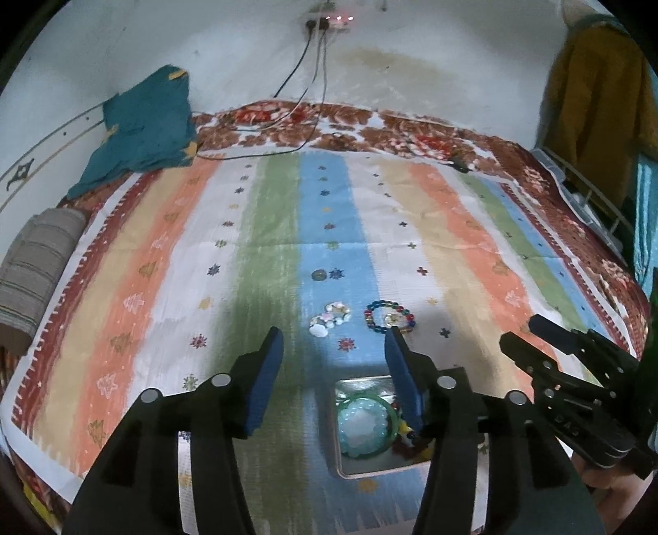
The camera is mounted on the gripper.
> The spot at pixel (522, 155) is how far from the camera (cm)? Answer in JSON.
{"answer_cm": 85.7}
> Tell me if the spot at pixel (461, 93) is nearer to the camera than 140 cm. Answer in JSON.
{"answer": true}
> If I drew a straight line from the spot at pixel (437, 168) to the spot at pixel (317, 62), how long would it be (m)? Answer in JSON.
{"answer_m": 0.604}
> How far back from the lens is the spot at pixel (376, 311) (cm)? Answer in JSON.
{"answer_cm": 34.5}
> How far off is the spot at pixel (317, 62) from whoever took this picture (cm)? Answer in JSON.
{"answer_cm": 71.3}
